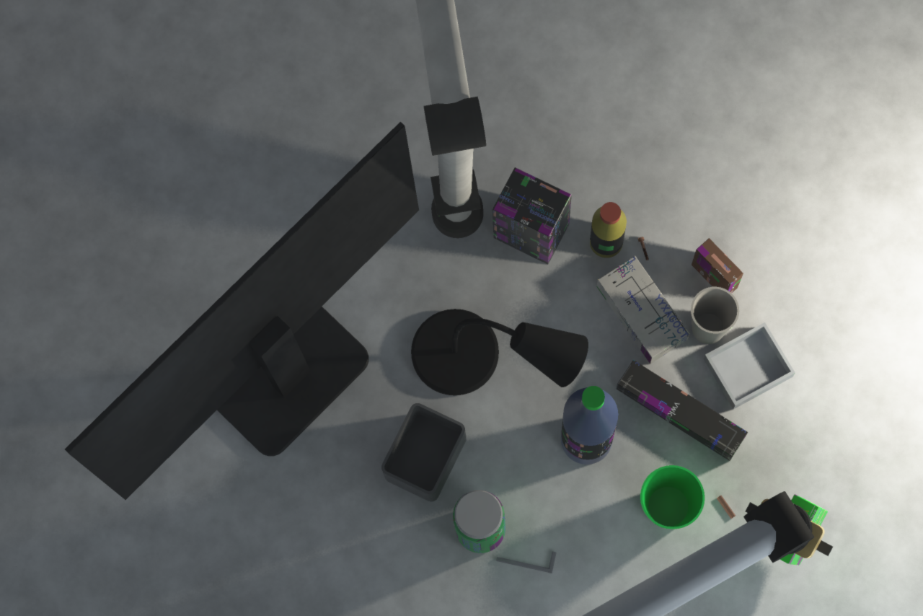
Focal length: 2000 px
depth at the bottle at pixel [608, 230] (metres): 2.90
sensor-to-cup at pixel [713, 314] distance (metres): 2.98
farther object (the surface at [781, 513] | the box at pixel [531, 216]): box at pixel [531, 216]
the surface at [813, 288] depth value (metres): 2.99
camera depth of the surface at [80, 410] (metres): 2.98
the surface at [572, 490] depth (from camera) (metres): 2.93
